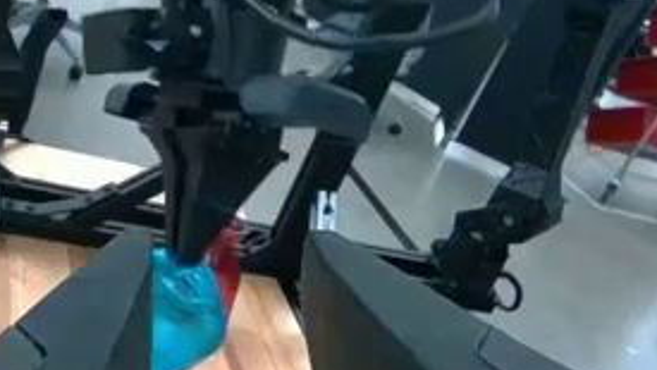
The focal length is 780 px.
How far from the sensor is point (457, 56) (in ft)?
13.39

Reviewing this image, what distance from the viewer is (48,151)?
0.83m

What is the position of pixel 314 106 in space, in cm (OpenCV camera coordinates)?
(-0.8, -3.6, 35.7)

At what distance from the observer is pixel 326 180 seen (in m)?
0.79

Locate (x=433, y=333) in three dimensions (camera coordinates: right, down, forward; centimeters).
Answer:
(0.9, 1.4, 7.9)

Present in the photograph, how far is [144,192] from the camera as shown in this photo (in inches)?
28.63

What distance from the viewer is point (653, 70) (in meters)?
4.38

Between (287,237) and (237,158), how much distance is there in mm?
406

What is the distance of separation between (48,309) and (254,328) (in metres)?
0.68

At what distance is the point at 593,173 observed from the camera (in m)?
4.76

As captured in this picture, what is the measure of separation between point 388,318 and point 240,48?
32.5cm

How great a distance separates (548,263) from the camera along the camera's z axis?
370.8cm

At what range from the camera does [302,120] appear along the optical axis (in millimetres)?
355

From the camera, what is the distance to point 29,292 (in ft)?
2.07

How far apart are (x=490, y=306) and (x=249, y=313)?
1.100 ft

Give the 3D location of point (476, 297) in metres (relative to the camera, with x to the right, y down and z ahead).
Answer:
(0.163, 0.127, 0.950)

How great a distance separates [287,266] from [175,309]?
16.41 inches
